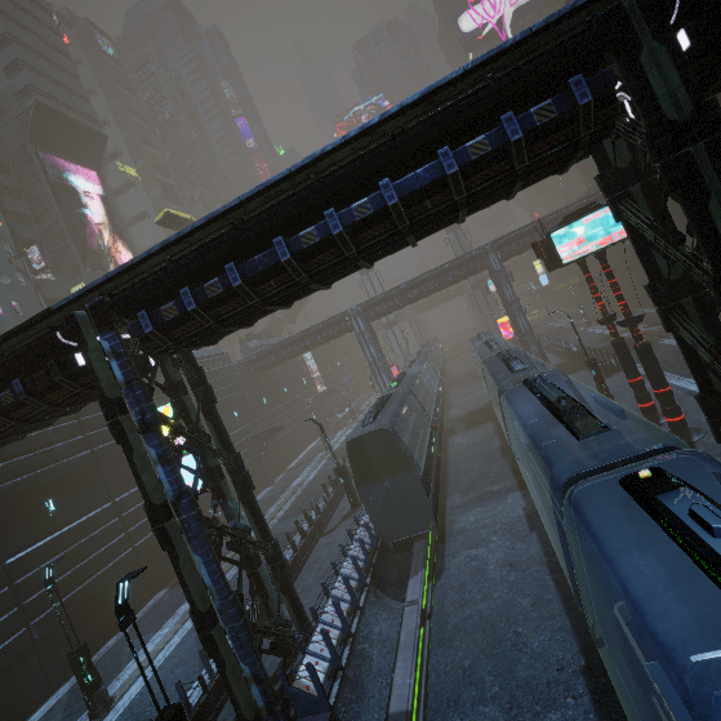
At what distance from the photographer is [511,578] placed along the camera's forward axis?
14447 mm

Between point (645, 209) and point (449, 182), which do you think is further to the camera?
point (645, 209)

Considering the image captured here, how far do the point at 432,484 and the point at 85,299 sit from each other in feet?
50.3

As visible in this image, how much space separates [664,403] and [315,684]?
15313 mm

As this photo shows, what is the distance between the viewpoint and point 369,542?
18.2 metres

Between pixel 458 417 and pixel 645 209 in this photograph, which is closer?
pixel 645 209

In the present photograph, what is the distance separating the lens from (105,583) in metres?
21.7

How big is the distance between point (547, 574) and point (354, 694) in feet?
22.9

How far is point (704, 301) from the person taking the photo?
9836 millimetres

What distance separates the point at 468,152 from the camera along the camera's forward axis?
27.0 feet

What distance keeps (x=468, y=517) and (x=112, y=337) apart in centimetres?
1655

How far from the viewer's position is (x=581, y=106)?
25.0 feet

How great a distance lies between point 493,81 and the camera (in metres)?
7.80

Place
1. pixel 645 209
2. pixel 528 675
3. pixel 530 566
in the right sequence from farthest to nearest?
pixel 530 566 → pixel 528 675 → pixel 645 209

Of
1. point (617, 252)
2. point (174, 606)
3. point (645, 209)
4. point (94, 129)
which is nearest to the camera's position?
point (645, 209)

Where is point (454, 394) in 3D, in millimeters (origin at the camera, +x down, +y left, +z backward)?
(3785, -10910, -48195)

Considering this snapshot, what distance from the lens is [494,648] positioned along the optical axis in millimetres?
12032

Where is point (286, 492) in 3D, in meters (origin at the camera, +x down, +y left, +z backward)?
(10.51, 5.93, -33.72)

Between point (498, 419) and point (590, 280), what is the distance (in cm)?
1580

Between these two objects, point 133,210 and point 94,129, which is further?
point 133,210

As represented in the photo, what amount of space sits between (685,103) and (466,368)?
5686cm

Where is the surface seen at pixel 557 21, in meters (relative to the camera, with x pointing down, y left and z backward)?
(-6.13, -3.56, -7.18)

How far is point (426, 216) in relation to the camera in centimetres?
921
